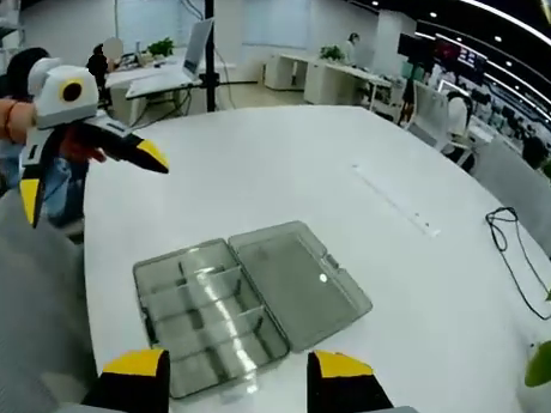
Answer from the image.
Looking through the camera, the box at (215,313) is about 26.3 centimeters away.
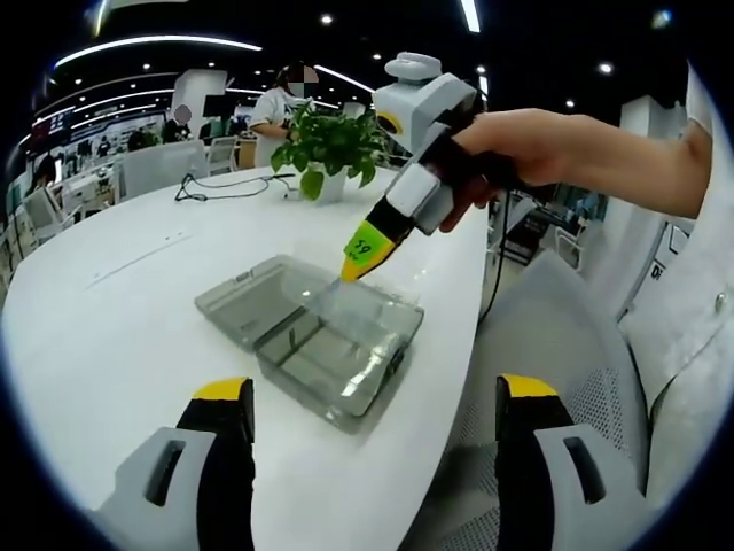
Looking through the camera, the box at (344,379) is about 23.1 centimeters away.
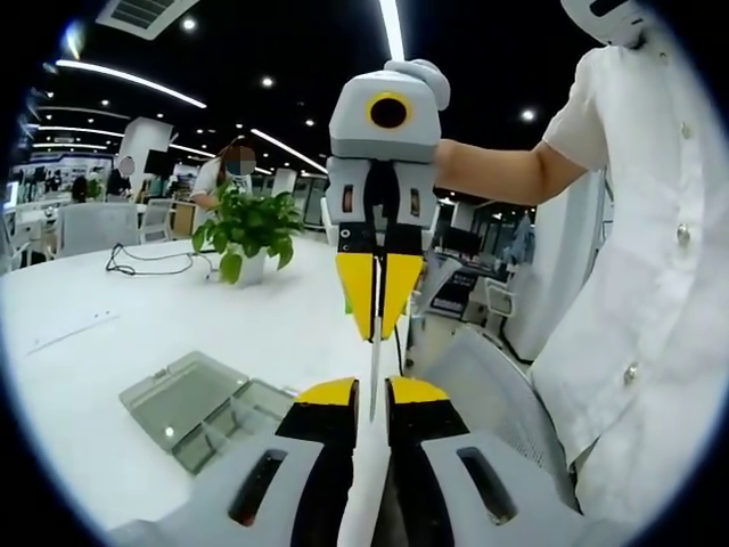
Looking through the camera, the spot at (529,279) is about 227.3 centimeters away.
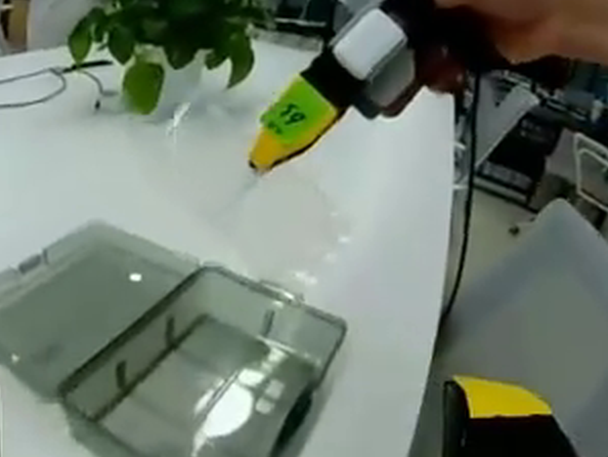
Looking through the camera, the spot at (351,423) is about 27.8 centimeters away.
